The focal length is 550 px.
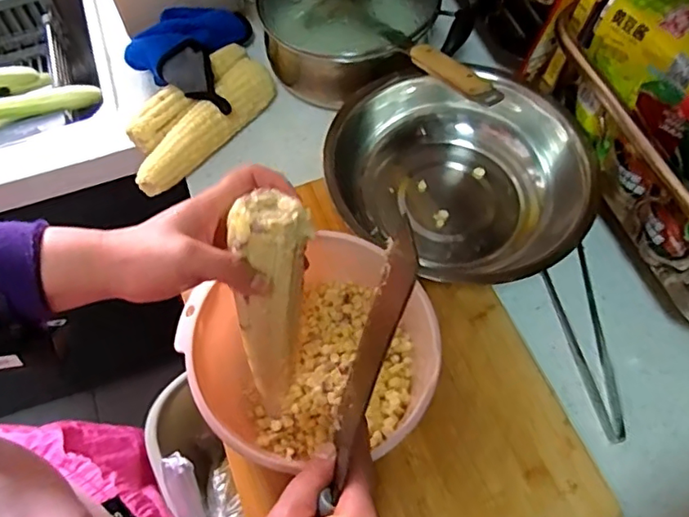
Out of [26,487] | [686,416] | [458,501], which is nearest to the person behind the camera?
[26,487]

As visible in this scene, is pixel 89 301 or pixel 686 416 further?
pixel 686 416

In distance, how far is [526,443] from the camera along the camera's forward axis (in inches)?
19.79

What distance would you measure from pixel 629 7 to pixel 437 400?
395 millimetres

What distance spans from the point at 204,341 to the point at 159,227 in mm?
159

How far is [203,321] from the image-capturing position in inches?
18.77

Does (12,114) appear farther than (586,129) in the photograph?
Yes

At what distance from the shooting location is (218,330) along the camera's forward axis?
497 mm

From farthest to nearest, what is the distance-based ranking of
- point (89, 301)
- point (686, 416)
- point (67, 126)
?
point (67, 126) > point (686, 416) > point (89, 301)

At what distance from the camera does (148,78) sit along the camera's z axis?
729 mm

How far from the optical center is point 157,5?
28.00 inches

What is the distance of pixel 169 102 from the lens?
0.642 m

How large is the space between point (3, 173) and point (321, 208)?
1.325 feet

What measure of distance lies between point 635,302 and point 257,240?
427mm

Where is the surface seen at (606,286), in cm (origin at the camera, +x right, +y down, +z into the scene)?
(27.1, 2.9, 59.2)

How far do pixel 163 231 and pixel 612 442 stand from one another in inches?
17.23

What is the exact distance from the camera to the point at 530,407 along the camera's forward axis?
0.518 meters

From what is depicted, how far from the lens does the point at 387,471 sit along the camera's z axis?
48.3 centimetres

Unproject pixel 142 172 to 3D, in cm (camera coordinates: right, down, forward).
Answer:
(-22.9, -9.8, 61.2)

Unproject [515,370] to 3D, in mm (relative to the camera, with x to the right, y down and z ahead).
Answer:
(161, 106, 533)

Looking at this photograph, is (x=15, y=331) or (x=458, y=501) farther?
(x=458, y=501)

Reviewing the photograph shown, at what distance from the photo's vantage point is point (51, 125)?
720 millimetres

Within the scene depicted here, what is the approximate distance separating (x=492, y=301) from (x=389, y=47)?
291 mm
